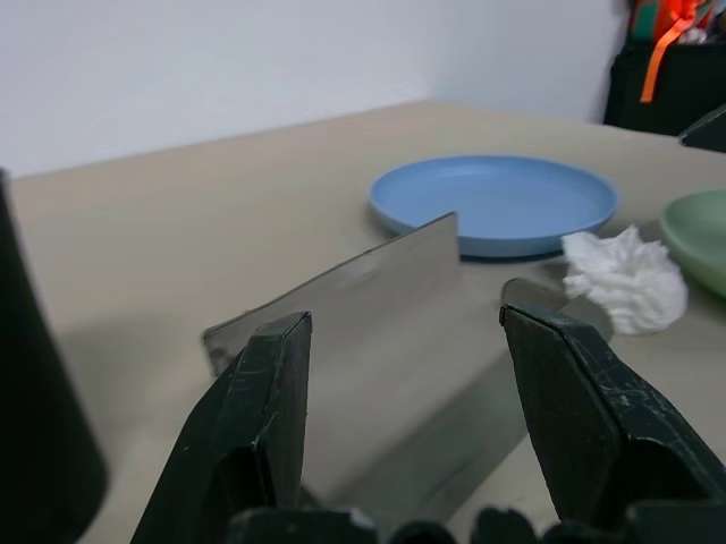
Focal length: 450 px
[request] What is the distance between the spot at pixel (x=467, y=508) and the spot at pixel (x=297, y=368), measured point to point?
(a) 103 millimetres
(b) 71 millimetres
[reply] a
[request] Distance from camera: which is greater, the spot at pixel (x=530, y=409) or the spot at pixel (x=593, y=383)?
(a) the spot at pixel (x=593, y=383)
(b) the spot at pixel (x=530, y=409)
[reply] b
[request] what depth is the spot at pixel (x=270, y=460) at
(a) 40 millimetres
(b) 99 millimetres
(c) 63 millimetres
(d) 156 millimetres
[reply] c
[request] Range to the spot at pixel (x=297, y=368)?
(a) 39 millimetres
(b) 86 millimetres
[reply] b
[request] What distance separates the spot at pixel (x=137, y=455) from the camera?
(a) 85 millimetres
(b) 180 millimetres
[reply] b
[request] From the camera, how far is the spot at pixel (x=467, y=508)?
(a) 251 millimetres
(b) 93 millimetres
(c) 153 millimetres
[reply] c
